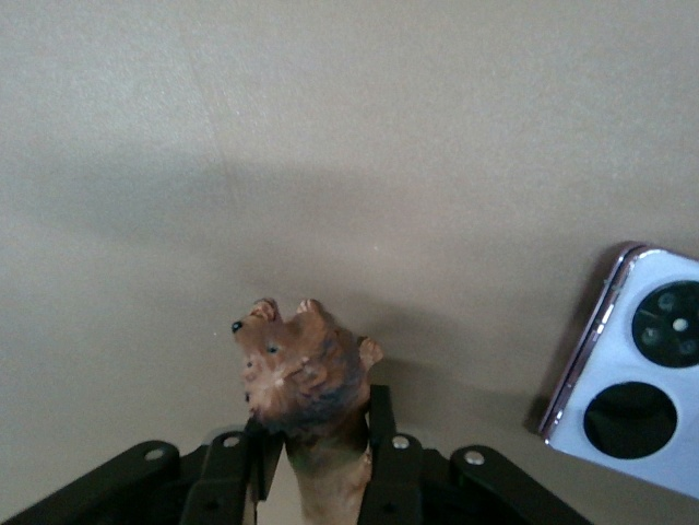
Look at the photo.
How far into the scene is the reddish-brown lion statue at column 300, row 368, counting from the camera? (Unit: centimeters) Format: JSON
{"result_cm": 11.3}

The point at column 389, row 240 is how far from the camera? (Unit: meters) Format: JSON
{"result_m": 0.167}

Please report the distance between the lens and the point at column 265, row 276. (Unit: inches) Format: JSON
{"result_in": 7.0}

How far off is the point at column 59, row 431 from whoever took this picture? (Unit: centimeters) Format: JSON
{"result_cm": 21.1}

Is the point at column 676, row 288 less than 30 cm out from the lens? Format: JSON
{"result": true}

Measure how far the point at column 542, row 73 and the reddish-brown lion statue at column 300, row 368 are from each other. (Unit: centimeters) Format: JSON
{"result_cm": 12.9}

